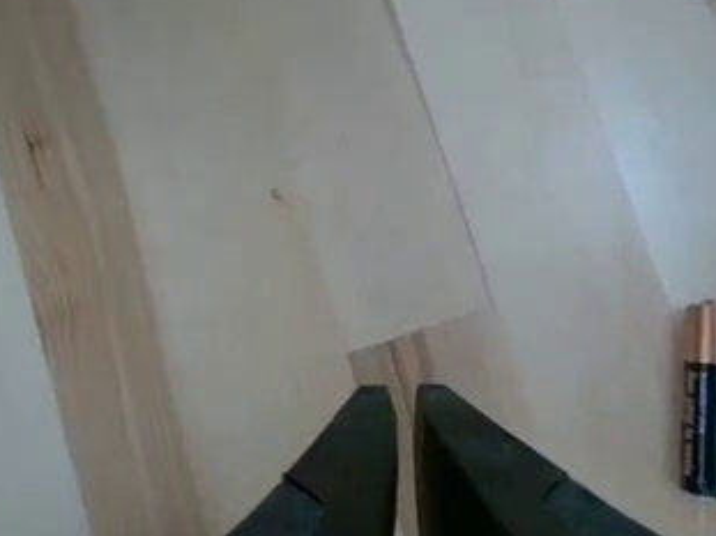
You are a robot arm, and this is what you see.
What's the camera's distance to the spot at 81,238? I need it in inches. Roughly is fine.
9 in

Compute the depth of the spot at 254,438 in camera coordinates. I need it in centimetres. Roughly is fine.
21 cm

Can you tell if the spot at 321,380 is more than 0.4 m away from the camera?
no

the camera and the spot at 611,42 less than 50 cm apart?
yes

